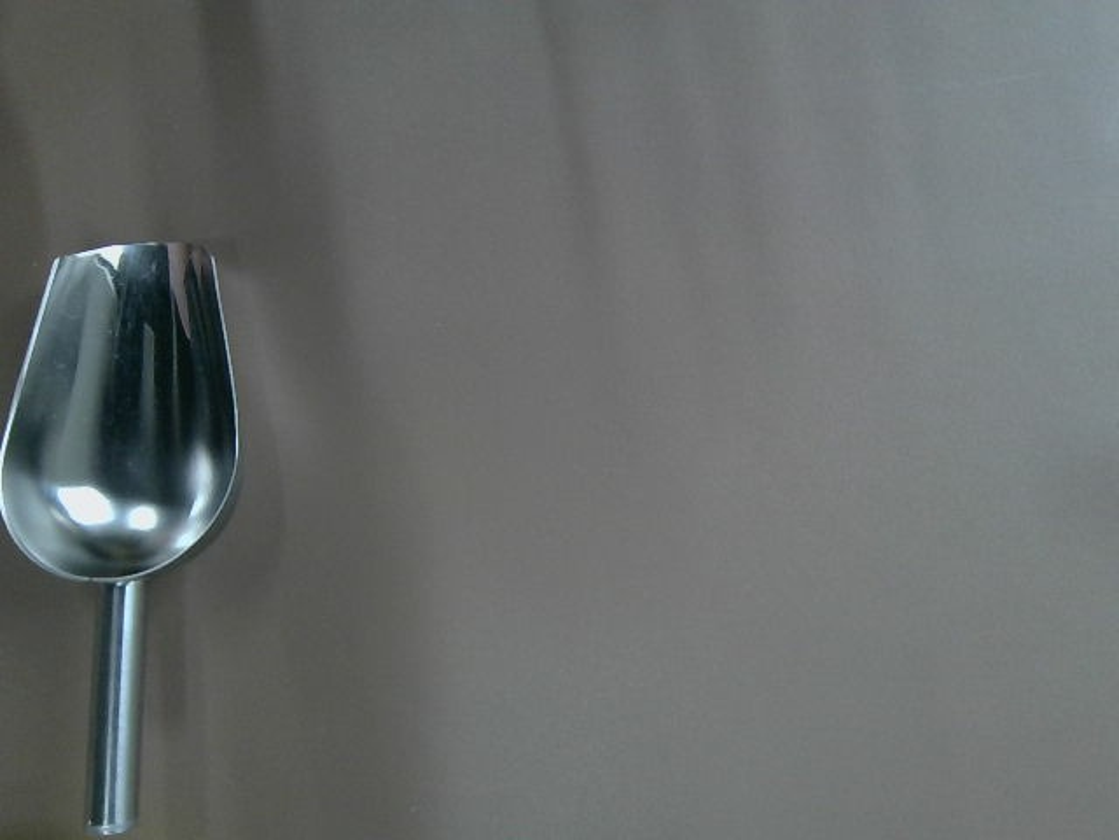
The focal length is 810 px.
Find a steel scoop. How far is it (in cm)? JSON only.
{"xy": [125, 420], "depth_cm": 33.9}
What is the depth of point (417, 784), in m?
0.361
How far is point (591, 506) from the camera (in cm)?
36.3
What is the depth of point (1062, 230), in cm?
36.2
